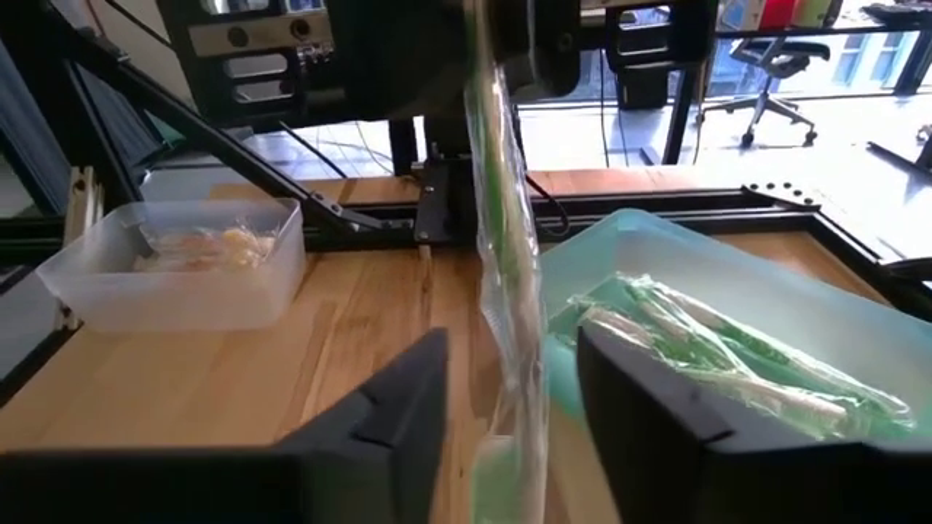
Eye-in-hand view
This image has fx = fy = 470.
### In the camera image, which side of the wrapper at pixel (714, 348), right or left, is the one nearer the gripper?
Left

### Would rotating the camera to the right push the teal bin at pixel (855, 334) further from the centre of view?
No

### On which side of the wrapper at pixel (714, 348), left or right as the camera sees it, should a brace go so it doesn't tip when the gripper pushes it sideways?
Right

